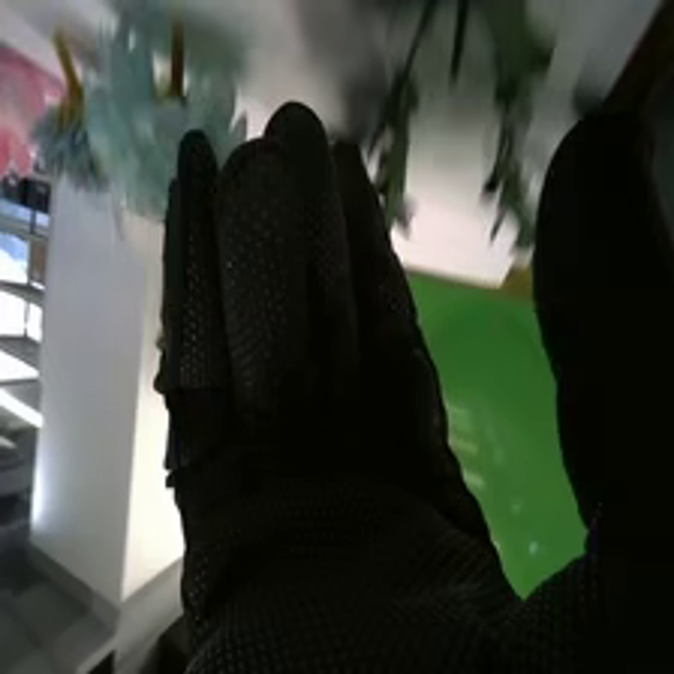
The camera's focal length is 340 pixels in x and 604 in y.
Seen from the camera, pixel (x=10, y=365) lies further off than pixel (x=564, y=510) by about 245 cm.
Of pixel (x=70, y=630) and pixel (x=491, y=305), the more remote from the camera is pixel (x=70, y=630).
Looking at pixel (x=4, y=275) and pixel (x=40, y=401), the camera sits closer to pixel (x=40, y=401).
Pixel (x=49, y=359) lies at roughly 283 cm from the camera.
